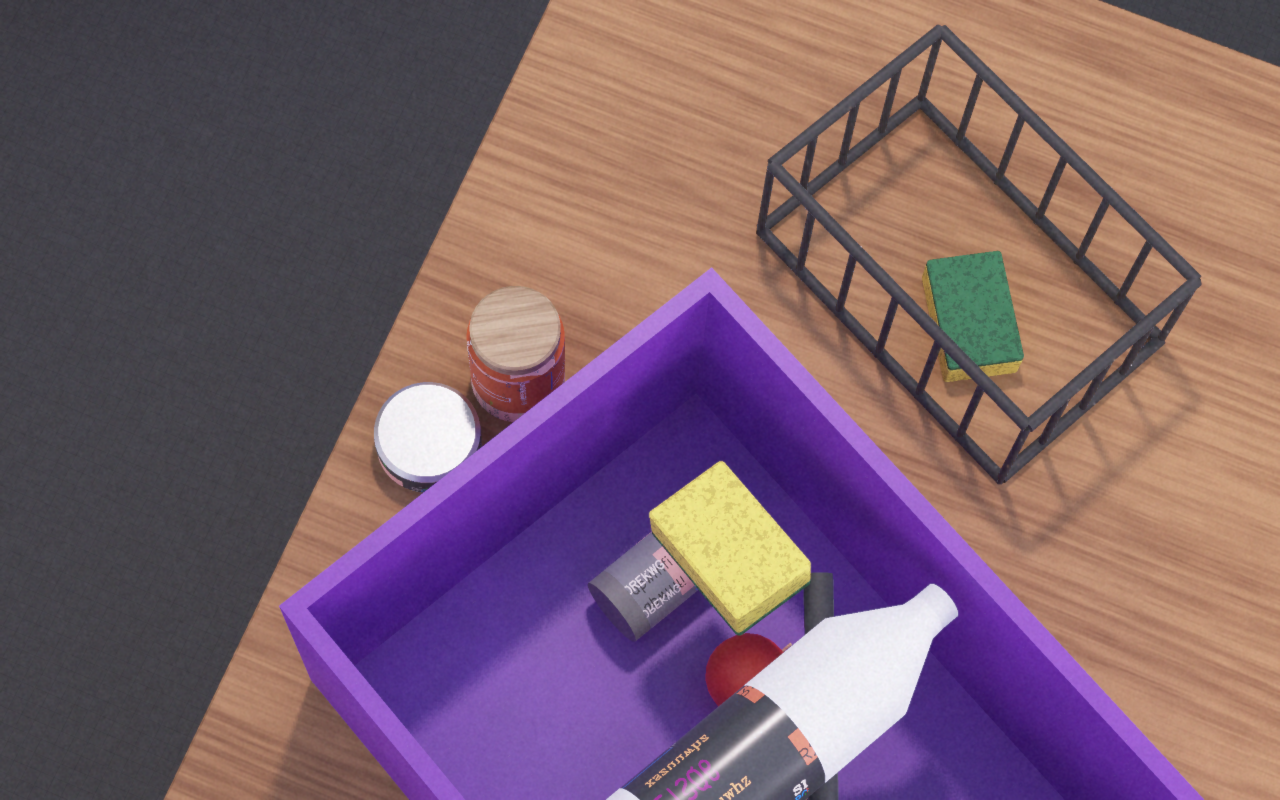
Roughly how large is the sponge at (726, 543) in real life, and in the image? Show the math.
Physical size ≈ 11.1 cm
Edge pixels: (681, 489), (779, 606)
Size in the image = sqrt((779 - 681)^2 + (606 - 489)^2) = 153 px
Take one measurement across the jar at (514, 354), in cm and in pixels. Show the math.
Physical size ≈ 7.5 cm
Edge pixels: (468, 354), (564, 354)
Size in the image = 564 - 468 = 96 px
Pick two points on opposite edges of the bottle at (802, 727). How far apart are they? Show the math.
Physical size ≈ 8.5 cm
Edge pixels: (758, 674), (837, 770)
Size in the image = sqrt((837 - 758)^2 + (770 - 674)^2) = 124 px
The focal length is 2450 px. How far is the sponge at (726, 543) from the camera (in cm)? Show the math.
Depth = focal length * physical size / size in the image = 2450 * 11.1 / 153 = 177.7 cm
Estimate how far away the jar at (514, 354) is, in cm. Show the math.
Depth = focal length * physical size / size in the image = 2450 * 7.5 / 96 = 191.4 cm
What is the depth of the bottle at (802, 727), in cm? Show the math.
Depth = focal length * physical size / size in the image = 2450 * 8.5 / 124 = 167.9 cm
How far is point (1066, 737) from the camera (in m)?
1.793
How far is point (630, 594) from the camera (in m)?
1.884
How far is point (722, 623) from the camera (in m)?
1.938
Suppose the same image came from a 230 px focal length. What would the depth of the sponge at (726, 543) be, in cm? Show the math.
Depth = focal length * physical size / size in the image = 230 * 11.1 / 153 = 16.7 cm
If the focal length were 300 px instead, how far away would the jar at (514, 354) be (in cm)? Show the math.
Depth = focal length * physical size / size in the image = 300 * 7.5 / 96 = 23.4 cm
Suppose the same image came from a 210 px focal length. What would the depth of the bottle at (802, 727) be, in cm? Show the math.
Depth = focal length * physical size / size in the image = 210 * 8.5 / 124 = 14.4 cm
